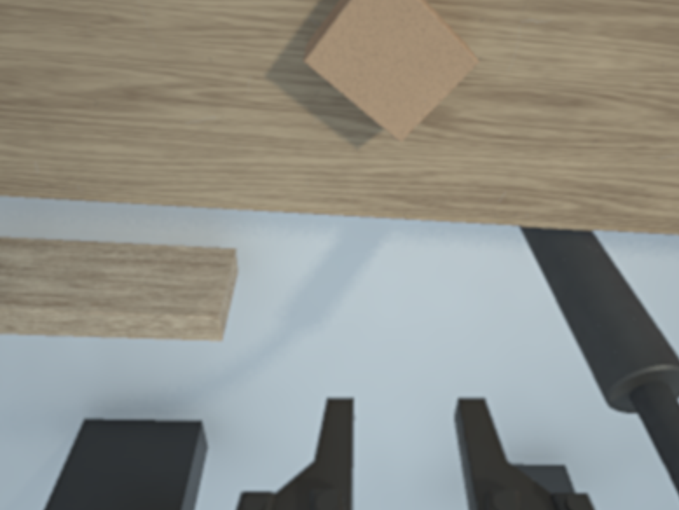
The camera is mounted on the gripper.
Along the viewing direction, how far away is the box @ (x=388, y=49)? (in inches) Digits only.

10.5

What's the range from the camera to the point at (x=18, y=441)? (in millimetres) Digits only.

2194

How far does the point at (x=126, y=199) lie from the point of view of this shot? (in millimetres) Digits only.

366

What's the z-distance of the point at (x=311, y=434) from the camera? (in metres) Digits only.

2.196

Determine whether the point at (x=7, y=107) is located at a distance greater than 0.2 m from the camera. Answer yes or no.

yes

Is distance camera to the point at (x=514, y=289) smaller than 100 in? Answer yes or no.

yes

